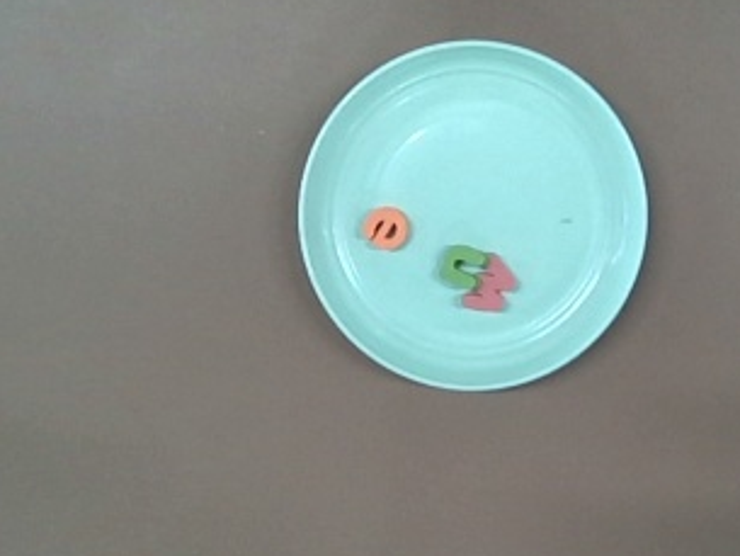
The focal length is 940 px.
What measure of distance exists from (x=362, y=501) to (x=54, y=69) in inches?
12.58

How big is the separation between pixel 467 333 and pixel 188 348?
17.3 cm

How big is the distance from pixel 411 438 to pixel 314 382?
69 mm

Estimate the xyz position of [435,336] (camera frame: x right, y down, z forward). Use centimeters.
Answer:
(4.0, 3.5, 56.1)

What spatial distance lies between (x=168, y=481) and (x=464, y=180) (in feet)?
0.875

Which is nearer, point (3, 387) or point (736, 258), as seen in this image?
point (736, 258)

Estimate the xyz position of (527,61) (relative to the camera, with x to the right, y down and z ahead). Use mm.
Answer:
(88, -120, 522)

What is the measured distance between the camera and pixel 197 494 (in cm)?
60.5

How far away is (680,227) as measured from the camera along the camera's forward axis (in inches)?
21.37

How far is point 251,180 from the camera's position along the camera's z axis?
57.4cm

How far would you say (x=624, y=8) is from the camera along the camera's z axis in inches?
20.95

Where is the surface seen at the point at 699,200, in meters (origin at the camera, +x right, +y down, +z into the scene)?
(0.195, -0.046, 0.539)

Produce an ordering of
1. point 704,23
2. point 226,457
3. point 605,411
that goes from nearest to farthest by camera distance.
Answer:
point 704,23 → point 605,411 → point 226,457

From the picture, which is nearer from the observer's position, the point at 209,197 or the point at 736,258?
the point at 736,258

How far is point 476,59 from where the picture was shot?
53.0 centimetres

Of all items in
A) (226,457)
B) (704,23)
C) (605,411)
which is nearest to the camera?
(704,23)

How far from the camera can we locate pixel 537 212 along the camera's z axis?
0.548 m

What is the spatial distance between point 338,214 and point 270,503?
0.190 m

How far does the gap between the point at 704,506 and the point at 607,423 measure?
8.1cm

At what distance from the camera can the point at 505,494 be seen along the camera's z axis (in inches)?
22.73

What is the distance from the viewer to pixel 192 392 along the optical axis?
596 mm

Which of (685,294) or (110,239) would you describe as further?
(110,239)

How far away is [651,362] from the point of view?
55.5 cm
